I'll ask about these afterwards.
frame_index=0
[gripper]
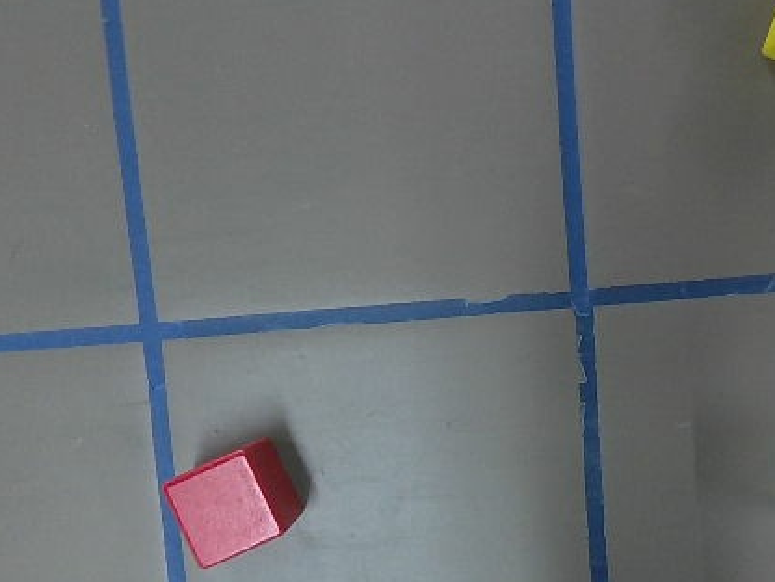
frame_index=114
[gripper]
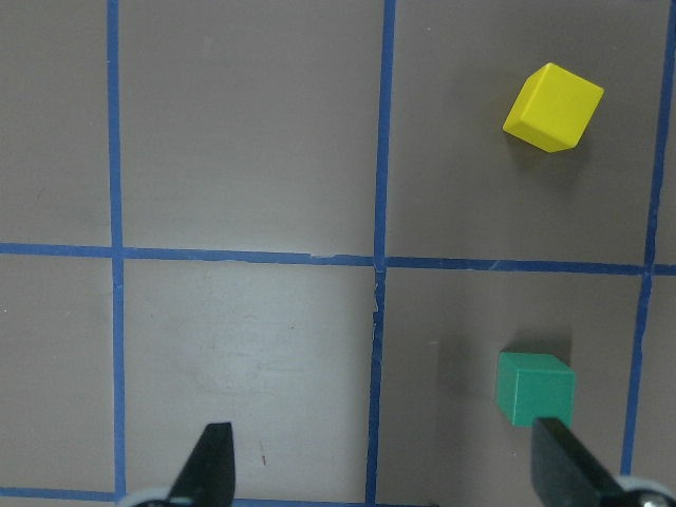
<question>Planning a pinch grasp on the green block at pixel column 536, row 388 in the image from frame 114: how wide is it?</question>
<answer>0.064 m</answer>
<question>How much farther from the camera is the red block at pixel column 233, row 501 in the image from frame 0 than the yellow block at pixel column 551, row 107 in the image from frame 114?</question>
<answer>0.060 m</answer>
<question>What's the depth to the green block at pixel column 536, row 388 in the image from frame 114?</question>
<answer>0.403 m</answer>
